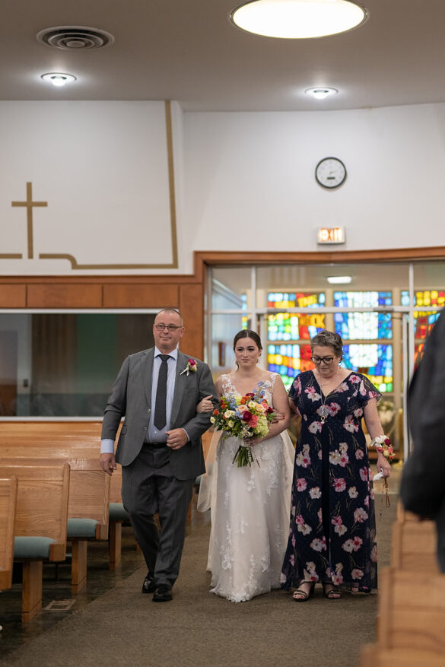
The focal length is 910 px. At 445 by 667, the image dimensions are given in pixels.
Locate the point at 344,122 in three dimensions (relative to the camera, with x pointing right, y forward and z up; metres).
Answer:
(1.48, 11.01, 2.55)

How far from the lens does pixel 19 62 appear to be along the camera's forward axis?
30.5 ft

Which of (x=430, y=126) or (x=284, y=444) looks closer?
(x=284, y=444)

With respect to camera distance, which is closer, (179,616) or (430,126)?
(179,616)

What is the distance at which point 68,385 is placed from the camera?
1112 cm

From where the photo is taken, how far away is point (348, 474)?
19.7 ft

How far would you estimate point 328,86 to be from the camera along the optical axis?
10074 millimetres

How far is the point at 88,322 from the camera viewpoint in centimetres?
1118

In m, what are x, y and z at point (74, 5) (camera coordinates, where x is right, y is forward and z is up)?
(-1.25, 7.76, 2.77)

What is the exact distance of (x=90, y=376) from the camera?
11.1 metres

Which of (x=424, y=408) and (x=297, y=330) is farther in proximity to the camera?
(x=297, y=330)

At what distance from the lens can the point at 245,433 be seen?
6.03 m

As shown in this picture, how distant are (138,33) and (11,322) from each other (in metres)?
4.25

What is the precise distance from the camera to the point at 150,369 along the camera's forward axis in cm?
622

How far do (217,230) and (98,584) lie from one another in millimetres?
5554

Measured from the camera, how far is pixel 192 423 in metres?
6.09

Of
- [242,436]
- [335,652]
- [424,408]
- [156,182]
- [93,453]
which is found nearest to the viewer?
[424,408]

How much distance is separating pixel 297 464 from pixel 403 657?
4.31 meters

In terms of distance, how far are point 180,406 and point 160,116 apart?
5.45 m

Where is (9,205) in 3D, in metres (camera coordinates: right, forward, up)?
(-2.52, 10.86, 1.51)

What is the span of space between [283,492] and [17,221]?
578 centimetres

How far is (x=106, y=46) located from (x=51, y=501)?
4841 millimetres

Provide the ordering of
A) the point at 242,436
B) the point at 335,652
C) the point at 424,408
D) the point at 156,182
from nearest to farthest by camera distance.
the point at 424,408
the point at 335,652
the point at 242,436
the point at 156,182
